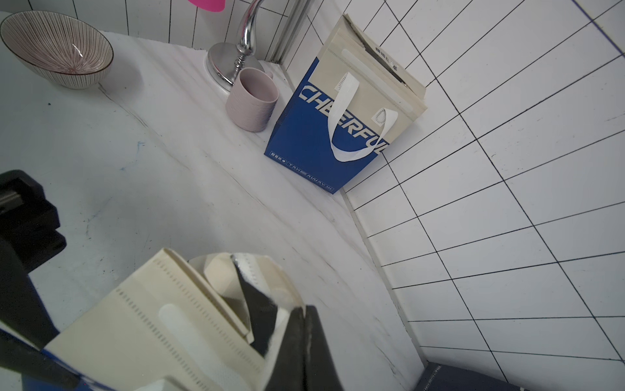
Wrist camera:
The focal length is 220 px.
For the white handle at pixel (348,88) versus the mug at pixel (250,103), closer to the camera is the white handle.
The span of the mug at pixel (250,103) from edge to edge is 9.3cm.
